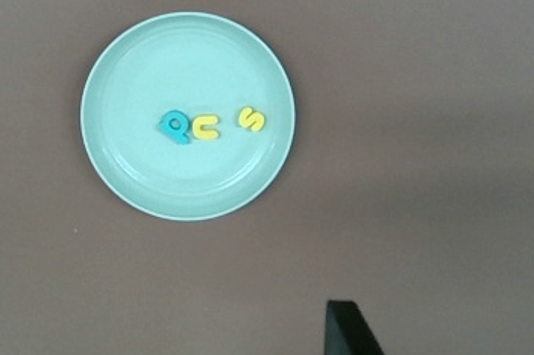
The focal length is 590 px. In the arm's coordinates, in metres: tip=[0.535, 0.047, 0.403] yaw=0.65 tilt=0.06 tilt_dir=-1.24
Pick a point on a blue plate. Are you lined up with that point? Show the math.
Blue plate: pixel (194, 65)
Going straight down, the gripper lands at: (188, 91)
Error right in the picture ≈ 0.007 m
Error up in the picture ≈ 0.024 m
Picture right, in the arm's axes = (cos(yaw), sin(yaw)) = (cos(0.65), sin(0.65)) = (0.796, 0.605)
Picture up, in the arm's axes = (-sin(yaw), cos(yaw)) = (-0.605, 0.796)
Move = error right · picture right + error up · picture up = 0.007 · (0.796, 0.605) + 0.024 · (-0.605, 0.796) = (-0.009, 0.023) m
New position = tip + move = (0.535, 0.047) + (-0.009, 0.023) = (0.526, 0.070) m
Length of the move = √((-0.009)² + 0.023²) = 0.025 m
Lined up (within 0.02 m)? 0.025 ≥ 0.02, so no
